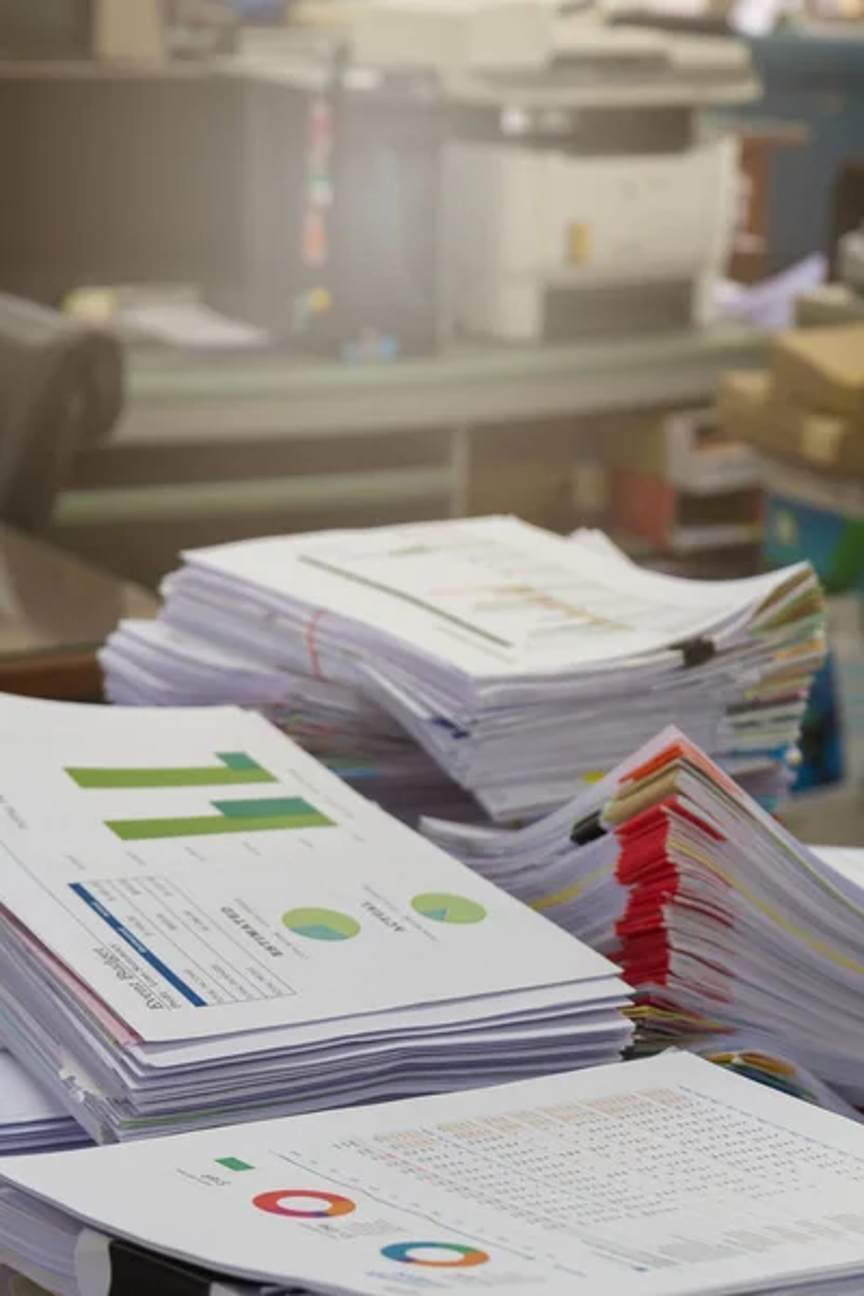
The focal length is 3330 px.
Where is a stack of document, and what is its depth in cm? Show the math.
Pixel: (478, 662)
Opposite edges: (109, 642), (808, 675)
Span in pixels = √((808 - 109)² + (675 - 642)²) = 700 px
True span ≈ 34.0 cm
Depth = focal length · true span / span in pixels = 3330 · 34.0 / 700 = 161.7 cm
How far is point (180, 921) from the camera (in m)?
1.348
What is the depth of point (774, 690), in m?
1.625
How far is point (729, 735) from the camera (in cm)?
161.8
